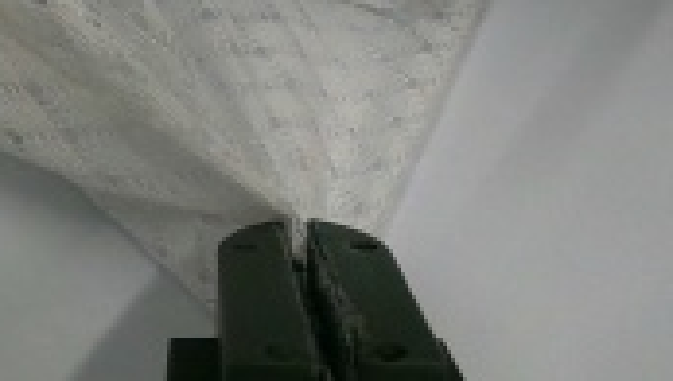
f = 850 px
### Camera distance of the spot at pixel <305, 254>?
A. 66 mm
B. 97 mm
B

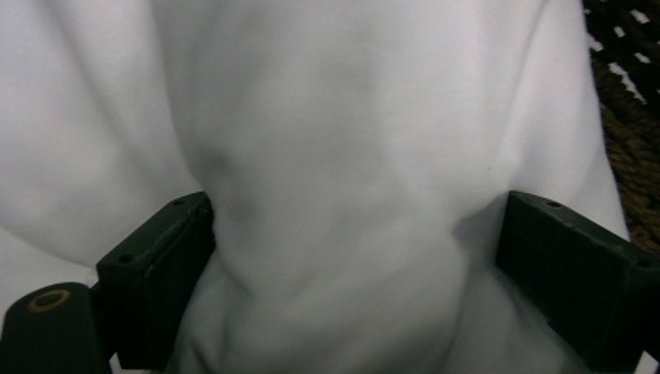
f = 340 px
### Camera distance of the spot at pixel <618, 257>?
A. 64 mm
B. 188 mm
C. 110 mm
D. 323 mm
A

